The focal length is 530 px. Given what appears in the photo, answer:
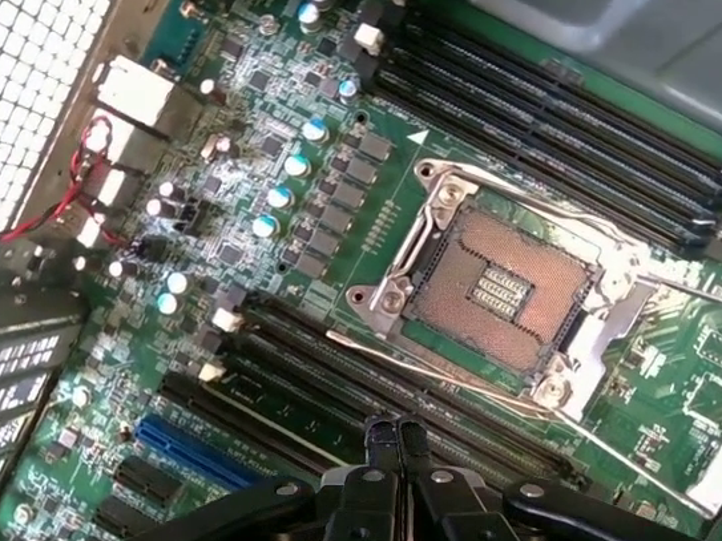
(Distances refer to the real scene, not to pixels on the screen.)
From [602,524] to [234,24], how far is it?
0.682 ft

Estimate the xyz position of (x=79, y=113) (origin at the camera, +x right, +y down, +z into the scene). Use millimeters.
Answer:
(-98, -55, 181)

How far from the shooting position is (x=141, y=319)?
21.4cm

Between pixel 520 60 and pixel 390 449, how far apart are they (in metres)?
0.15

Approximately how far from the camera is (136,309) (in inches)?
8.43

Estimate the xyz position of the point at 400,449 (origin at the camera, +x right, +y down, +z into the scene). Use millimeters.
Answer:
(10, 46, 133)

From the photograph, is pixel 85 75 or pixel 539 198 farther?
pixel 539 198

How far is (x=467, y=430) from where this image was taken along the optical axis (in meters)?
0.20

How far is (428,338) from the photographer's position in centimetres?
20.4

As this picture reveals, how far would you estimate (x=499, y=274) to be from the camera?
0.20 metres

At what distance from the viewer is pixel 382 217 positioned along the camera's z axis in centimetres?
20.5

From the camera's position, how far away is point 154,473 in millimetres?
211

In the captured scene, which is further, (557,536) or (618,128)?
(618,128)

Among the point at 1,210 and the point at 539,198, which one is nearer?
the point at 1,210

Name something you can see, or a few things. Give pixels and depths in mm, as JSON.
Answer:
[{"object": "empty processor socket", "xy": [499, 289], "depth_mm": 202}, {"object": "motherboard", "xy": [266, 202], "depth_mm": 209}]

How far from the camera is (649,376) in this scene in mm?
200

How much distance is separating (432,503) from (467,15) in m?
0.18

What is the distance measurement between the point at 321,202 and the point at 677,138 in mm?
135
